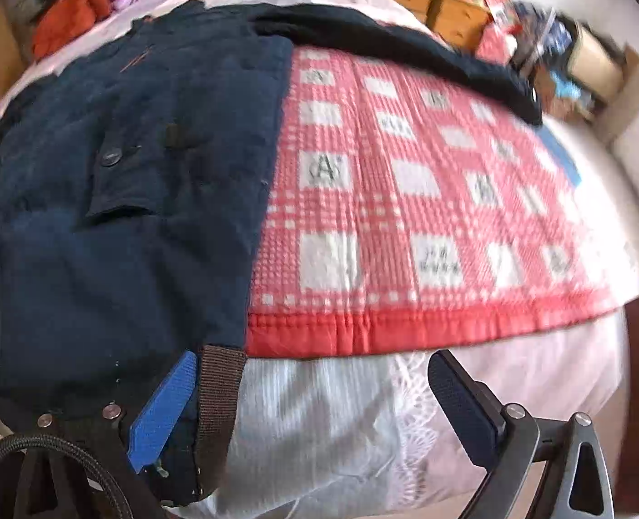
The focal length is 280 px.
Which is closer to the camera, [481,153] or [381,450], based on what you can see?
[381,450]

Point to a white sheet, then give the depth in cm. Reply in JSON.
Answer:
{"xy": [333, 441], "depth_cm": 14.5}

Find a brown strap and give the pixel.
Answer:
(217, 400)

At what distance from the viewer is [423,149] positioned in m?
0.262

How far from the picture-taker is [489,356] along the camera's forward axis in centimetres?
17.8

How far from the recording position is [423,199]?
0.231 m

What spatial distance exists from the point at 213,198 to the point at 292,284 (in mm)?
76

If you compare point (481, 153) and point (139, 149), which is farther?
point (481, 153)

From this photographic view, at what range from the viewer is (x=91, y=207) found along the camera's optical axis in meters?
0.153

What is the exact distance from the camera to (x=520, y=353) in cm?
18.0

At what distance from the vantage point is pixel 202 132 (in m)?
0.187

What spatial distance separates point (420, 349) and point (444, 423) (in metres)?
0.057

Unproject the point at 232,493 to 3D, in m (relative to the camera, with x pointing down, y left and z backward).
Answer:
(0.143, 0.053, -0.121)

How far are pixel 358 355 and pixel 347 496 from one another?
96mm

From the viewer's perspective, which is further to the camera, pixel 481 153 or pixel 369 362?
pixel 481 153

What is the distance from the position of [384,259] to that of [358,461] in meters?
0.140

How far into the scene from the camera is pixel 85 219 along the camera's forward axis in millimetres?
151

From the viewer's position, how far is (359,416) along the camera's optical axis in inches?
6.03

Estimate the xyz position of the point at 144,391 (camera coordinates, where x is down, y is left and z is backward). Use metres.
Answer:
(0.042, 0.057, -0.071)
